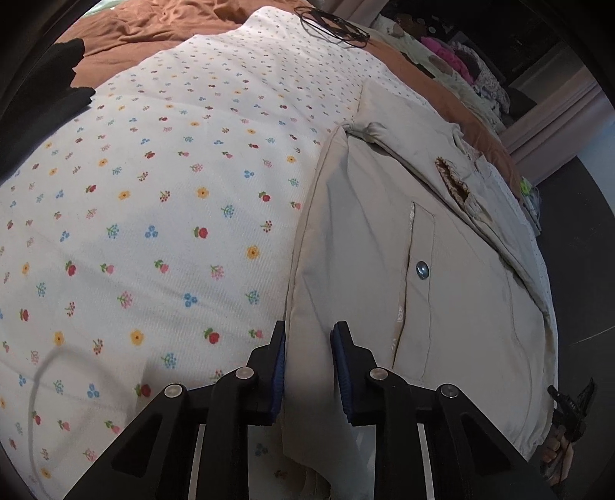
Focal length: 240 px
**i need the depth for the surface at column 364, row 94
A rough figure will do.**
around 31 centimetres

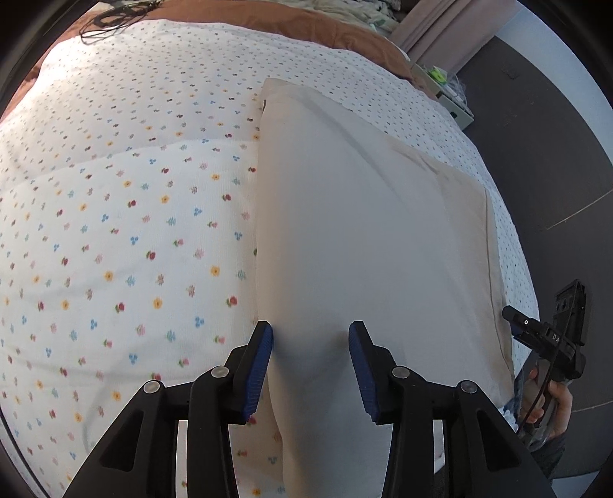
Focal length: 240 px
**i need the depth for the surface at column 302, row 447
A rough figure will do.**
around 11 centimetres

